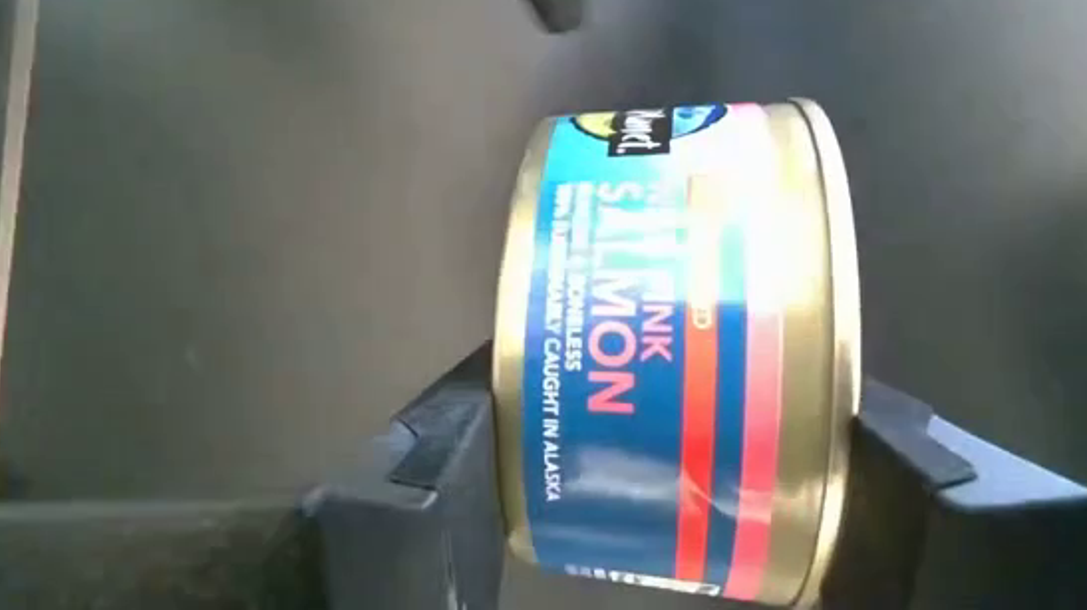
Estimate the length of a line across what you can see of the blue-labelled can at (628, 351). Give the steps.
True span ≈ 4.5 cm
Edge pixels: (495, 351), (857, 351)
Span in pixels = 857 - 495 = 362 px
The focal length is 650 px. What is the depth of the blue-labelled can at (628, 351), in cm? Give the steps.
Distance = focal length · true span / span in pixels = 650 · 4.5 / 362 = 8.1 cm
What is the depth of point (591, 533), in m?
0.085
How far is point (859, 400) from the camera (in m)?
0.078
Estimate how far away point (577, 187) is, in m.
0.091
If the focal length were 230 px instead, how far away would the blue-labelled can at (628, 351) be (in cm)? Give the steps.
Distance = focal length · true span / span in pixels = 230 · 4.5 / 362 = 2.9 cm
